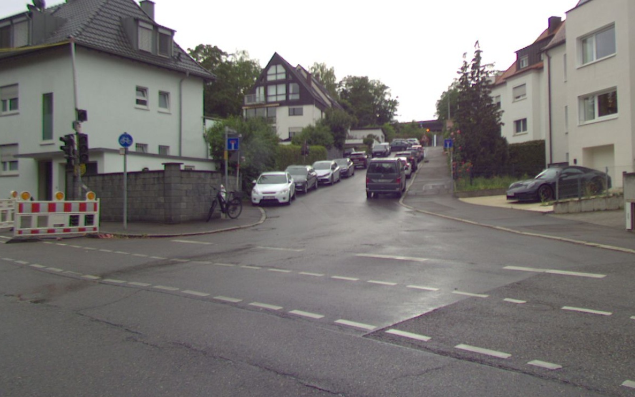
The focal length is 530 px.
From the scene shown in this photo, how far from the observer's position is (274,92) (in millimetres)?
70283

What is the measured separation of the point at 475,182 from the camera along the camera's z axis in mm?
27232

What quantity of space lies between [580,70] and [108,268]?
83.7 feet

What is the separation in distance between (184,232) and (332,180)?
20344 millimetres

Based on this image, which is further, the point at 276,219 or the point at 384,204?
the point at 384,204

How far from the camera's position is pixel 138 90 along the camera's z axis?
29.0 meters

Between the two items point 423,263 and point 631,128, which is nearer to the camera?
point 423,263

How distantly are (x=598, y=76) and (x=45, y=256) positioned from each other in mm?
25155

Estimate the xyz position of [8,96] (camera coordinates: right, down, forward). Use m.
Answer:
(-15.59, -5.04, 28.00)

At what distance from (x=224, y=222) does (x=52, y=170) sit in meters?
10.4

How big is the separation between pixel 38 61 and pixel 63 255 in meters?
17.9

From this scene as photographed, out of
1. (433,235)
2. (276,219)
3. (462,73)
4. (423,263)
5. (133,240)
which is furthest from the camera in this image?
(462,73)

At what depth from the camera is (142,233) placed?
16246 mm

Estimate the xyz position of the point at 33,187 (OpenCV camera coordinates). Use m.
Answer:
(-13.52, -0.56, 26.60)

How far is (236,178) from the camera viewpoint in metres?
26.4

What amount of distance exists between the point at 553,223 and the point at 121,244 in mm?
12089

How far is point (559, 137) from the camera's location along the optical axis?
102ft

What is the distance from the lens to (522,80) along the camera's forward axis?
4351 centimetres

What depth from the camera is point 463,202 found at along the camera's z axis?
24.3 meters

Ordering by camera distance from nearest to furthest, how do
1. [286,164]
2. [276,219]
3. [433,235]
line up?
1. [433,235]
2. [276,219]
3. [286,164]

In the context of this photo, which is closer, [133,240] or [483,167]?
[133,240]

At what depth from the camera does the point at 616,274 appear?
294 inches

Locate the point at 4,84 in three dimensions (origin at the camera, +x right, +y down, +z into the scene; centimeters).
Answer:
(-1579, -562, 2798)
